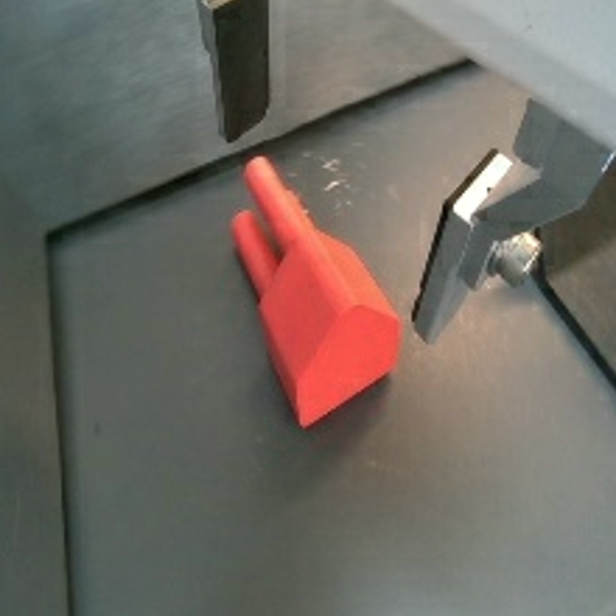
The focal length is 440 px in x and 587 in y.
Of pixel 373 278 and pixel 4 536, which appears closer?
pixel 4 536

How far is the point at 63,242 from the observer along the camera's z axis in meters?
0.268

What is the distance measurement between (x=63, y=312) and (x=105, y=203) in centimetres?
5.8

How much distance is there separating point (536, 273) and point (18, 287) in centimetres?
27.9

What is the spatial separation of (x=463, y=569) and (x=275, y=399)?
3.84 inches

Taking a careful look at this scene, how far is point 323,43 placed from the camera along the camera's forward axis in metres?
0.293

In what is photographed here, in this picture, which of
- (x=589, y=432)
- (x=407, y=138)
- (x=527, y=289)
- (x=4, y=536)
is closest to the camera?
(x=4, y=536)

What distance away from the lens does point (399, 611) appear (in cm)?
17.3

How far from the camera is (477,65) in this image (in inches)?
13.22

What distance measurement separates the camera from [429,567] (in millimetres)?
179

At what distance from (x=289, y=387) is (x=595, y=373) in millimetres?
149

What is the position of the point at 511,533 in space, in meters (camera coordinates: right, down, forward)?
(0.084, 0.070, 0.184)

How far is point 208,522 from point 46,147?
0.194 metres

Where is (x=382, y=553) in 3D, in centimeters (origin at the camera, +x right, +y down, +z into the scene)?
(3.0, 7.5, 18.2)

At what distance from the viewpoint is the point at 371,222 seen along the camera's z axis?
265mm

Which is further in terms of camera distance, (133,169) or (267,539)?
(133,169)

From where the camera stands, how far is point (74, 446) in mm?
207

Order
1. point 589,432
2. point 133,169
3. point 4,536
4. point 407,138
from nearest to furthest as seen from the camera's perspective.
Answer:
point 4,536 < point 589,432 < point 133,169 < point 407,138

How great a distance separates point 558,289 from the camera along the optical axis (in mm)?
229

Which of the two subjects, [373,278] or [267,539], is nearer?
[267,539]

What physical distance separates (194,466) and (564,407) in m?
0.173

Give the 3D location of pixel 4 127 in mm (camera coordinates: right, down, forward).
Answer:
(-179, -80, 250)

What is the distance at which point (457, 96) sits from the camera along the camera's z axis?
1.043 feet
